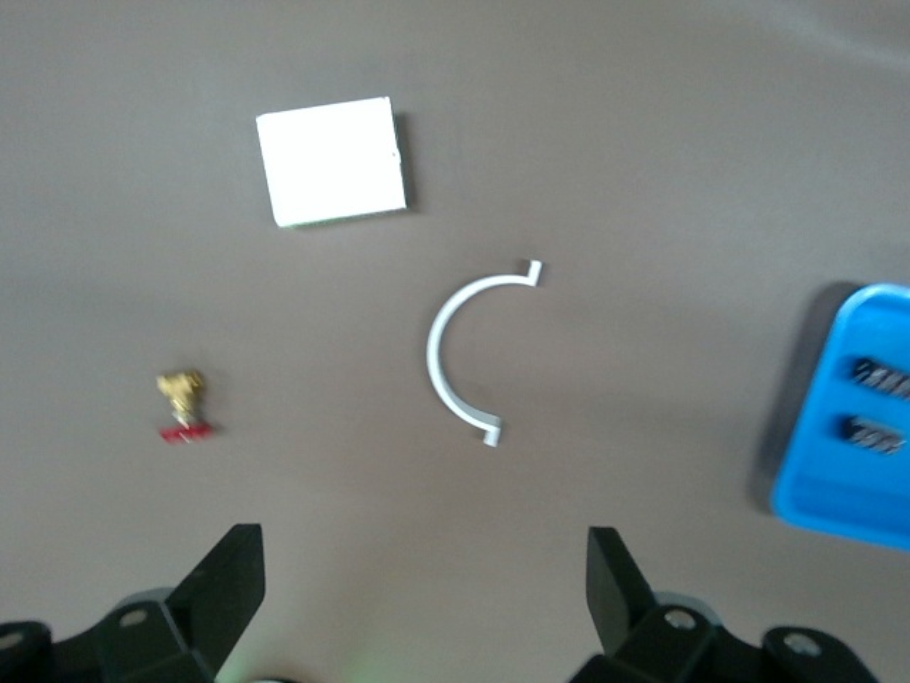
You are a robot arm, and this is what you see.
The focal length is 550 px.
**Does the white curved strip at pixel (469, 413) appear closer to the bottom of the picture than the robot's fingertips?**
No.

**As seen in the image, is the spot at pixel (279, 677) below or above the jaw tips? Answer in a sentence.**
In the image, the spot at pixel (279, 677) is below the jaw tips.

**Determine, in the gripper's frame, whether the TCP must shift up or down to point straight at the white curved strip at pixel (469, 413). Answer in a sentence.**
It's down in the gripper's frame.

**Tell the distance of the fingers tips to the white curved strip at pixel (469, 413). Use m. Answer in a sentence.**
I estimate 0.426 m.

